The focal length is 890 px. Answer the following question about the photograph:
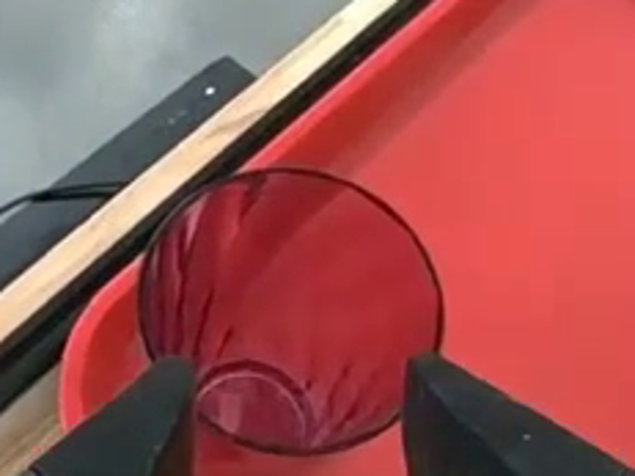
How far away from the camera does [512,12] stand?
1.790ft

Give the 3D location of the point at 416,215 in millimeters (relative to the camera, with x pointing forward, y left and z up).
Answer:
(473, -50, 11)

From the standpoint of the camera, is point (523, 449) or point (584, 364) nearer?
point (523, 449)

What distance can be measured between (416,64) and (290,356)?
0.21 m

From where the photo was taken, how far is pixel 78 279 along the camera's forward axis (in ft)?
1.33

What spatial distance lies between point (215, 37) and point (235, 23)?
0.05m

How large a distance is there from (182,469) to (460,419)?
1.10 inches

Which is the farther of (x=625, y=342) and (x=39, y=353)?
(x=625, y=342)

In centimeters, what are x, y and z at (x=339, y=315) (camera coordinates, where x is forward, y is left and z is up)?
(33.1, -0.7, -2.9)

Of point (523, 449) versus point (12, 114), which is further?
point (12, 114)

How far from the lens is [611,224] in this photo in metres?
0.49

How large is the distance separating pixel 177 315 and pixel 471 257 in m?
0.21

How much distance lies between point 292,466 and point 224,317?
94 millimetres

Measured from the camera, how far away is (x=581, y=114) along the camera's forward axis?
520 millimetres

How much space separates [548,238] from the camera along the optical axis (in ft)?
1.58

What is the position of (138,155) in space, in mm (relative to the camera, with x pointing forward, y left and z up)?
(878, 180, 82)

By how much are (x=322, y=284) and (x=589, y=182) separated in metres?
0.23

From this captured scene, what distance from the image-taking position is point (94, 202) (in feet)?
2.68

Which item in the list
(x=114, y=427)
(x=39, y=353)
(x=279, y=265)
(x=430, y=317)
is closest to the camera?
(x=114, y=427)

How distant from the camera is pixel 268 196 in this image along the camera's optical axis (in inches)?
11.41

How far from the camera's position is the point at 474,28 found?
21.03 inches

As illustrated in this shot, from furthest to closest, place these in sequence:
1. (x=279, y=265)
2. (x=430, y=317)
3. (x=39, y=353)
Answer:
(x=39, y=353) → (x=279, y=265) → (x=430, y=317)

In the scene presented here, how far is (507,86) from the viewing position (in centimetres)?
52.1
